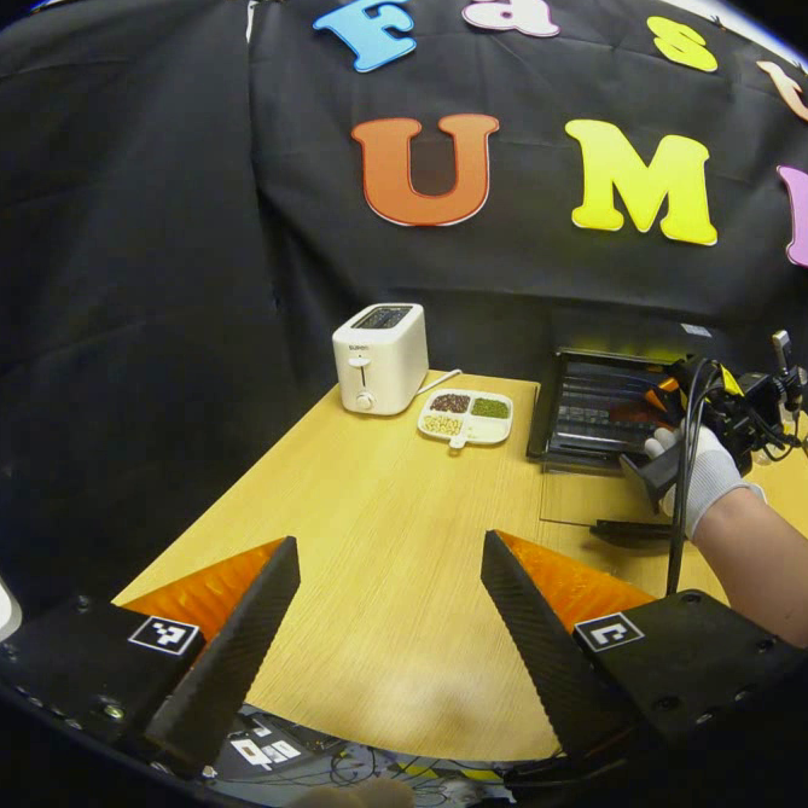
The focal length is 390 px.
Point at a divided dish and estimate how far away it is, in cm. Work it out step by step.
Pixel: (468, 416)
Opposite edges: (419, 414), (511, 425)
Span in the image = √((511 - 419)² + (425 - 414)²) = 93 px
Real span ≈ 14.9 cm
Depth = focal length × real span / span in the image = 390 × 14.9 / 93 = 62.5 cm
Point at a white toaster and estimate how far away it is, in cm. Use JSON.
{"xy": [382, 358], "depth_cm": 58.6}
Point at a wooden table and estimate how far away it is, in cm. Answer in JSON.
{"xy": [375, 506], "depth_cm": 45.5}
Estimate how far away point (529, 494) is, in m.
0.46
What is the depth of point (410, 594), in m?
0.33
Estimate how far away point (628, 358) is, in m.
0.40
